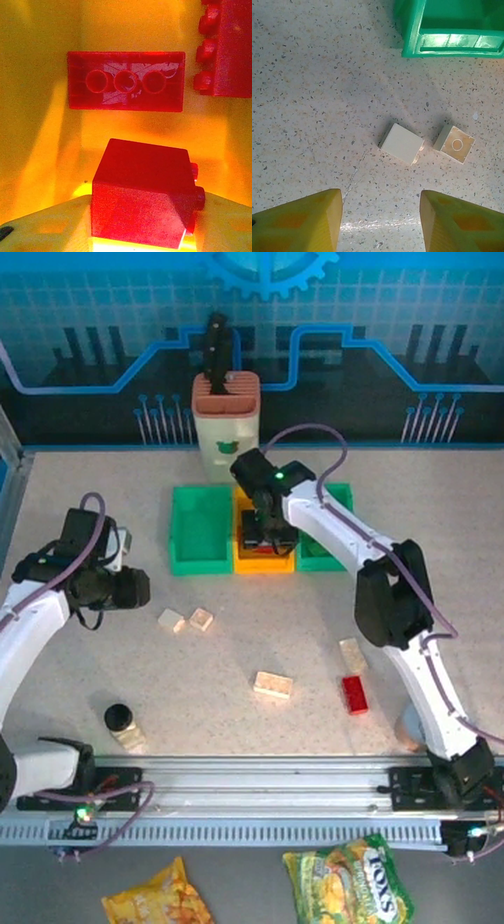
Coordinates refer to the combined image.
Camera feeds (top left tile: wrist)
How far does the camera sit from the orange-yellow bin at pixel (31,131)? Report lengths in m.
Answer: 0.094
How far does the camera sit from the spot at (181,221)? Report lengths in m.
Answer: 0.077
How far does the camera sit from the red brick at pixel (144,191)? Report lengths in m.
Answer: 0.074
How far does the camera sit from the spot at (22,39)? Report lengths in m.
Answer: 0.084
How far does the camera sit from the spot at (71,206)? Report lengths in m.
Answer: 0.079
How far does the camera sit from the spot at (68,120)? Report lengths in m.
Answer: 0.125
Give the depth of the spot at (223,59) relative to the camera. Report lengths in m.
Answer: 0.097
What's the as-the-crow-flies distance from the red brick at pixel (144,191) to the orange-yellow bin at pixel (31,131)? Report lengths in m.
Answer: 0.056
